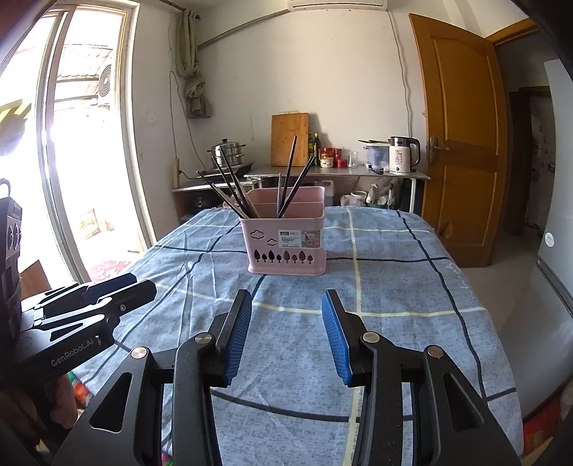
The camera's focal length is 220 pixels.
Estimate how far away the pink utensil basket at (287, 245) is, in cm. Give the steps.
Real span ≈ 13.9 cm
Opposite edges: (242, 232), (322, 230)
Span in the image = √((322 − 242)² + (232 − 230)²) = 80 px
Depth = focal length × real span ÷ span in the image = 220 × 13.9 ÷ 80 = 38.2 cm
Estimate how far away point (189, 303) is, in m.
0.339
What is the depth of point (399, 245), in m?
0.450
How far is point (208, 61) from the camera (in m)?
1.446
